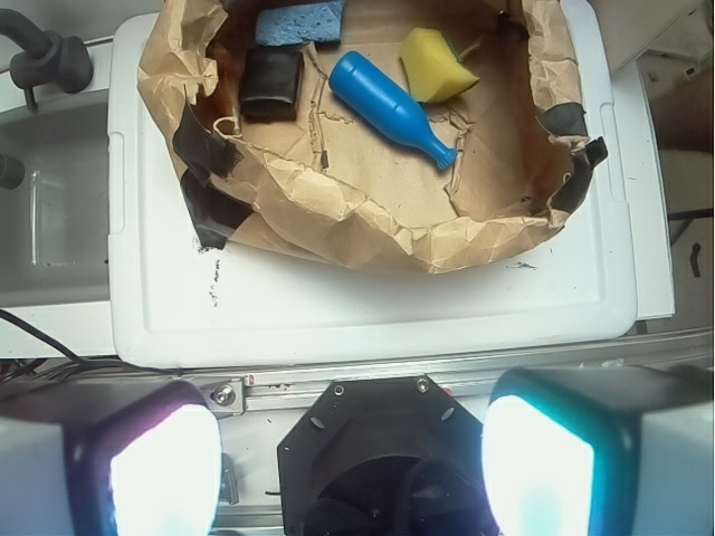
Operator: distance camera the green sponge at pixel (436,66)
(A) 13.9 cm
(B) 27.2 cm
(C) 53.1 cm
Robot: (B)
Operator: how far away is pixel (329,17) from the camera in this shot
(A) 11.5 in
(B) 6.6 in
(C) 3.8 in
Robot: (A)
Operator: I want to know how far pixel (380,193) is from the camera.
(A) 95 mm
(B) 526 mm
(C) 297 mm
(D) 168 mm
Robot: (C)
